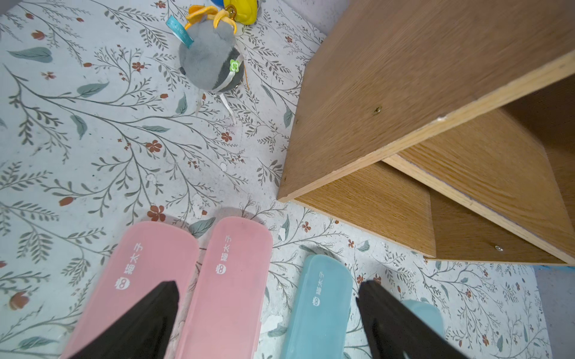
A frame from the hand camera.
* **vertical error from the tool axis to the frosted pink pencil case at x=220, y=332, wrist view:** Down by 129 mm.
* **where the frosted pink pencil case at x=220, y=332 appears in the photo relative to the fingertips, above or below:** Below.
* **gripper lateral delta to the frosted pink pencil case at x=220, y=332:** Left by 52 mm.
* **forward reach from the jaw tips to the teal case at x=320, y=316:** 86 mm.
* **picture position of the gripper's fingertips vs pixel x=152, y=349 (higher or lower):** Higher.
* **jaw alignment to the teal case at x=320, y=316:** Right by 58 mm; down by 166 mm.
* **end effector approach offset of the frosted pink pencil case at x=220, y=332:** 50 mm.
